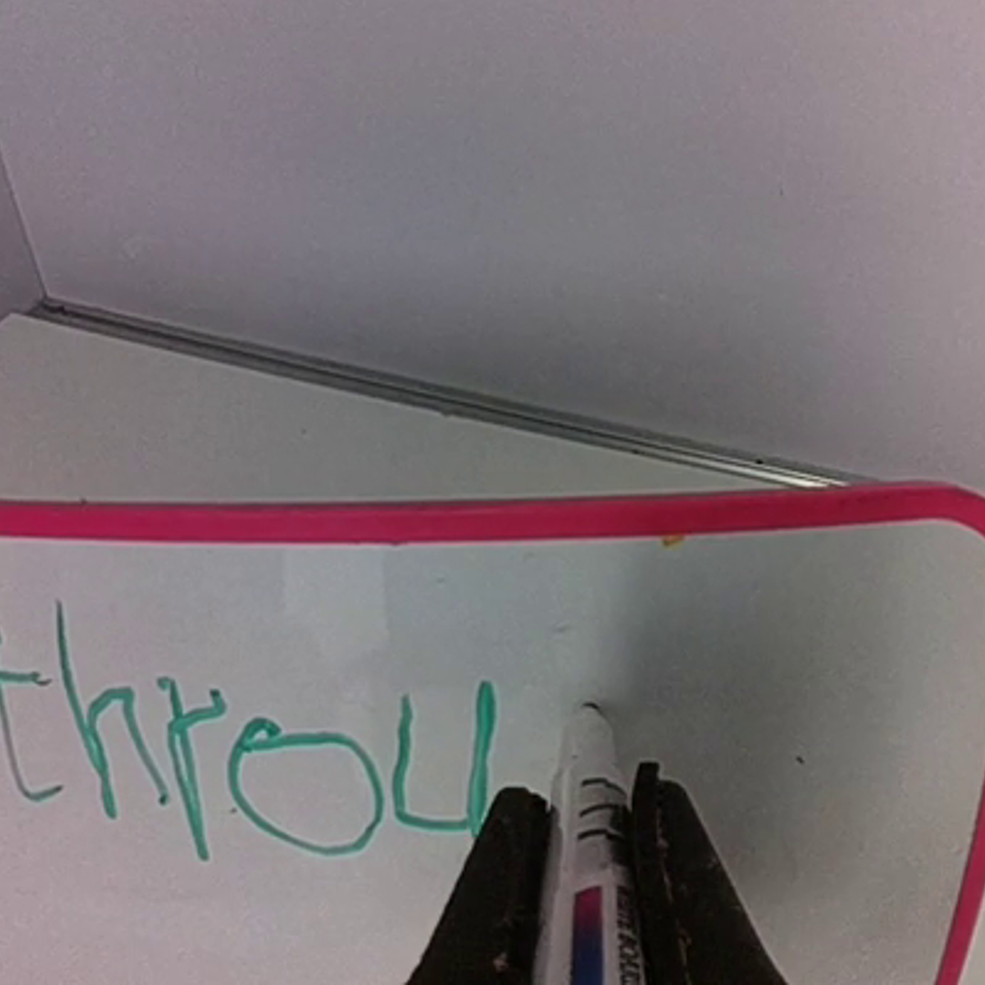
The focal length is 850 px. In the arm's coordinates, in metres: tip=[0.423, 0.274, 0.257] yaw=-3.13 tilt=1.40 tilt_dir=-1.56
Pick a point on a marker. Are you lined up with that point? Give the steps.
Marker: pixel (588, 946)
Where the gripper would land if it went straight down: (603, 821)
Offset right in the image ≈ -0.002 m
Offset up in the image ≈ -0.023 m
Image right, in the arm's axes = (cos(yaw), sin(yaw)) = (cos(-3.13), sin(-3.13)) = (-1.000, -0.012)
Image up, in the arm's axes = (-sin(yaw), cos(yaw)) = (0.012, -1.000)
Move = offset right × image right + offset up × image up = -0.002 × (-1.000, -0.012) + (-0.023) × (0.012, -1.000) = (0.002, 0.023) m
Target = tip + move = (0.423, 0.274) + (0.002, 0.023) = (0.425, 0.297) m
Length of the move = √(0.002² + 0.023²) = 0.023 m
Lined up (within 0.02 m)? 0.023 ≥ 0.02, so no
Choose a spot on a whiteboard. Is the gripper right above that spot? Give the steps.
Whiteboard: pixel (324, 682)
Where the gripper would land if it went straight down: (603, 821)
Offset right in the image ≈ -0.047 m
Offset up in the image ≈ 0.035 m
Image right, in the arm's axes = (cos(yaw), sin(yaw)) = (cos(-3.13), sin(-3.13)) = (-1.000, -0.012)
Image up, in the arm's axes = (-sin(yaw), cos(yaw)) = (0.012, -1.000)
Move = offset right × image right + offset up × image up = -0.047 × (-1.000, -0.012) + 0.035 × (0.012, -1.000) = (0.047, -0.034) m
Target = tip + move = (0.423, 0.274) + (0.047, -0.034) = (0.470, 0.240) m
Length of the move = √(0.047² + (-0.034)²) = 0.058 m
Lined up (within 0.02 m)? 0.058 ≥ 0.02, so no
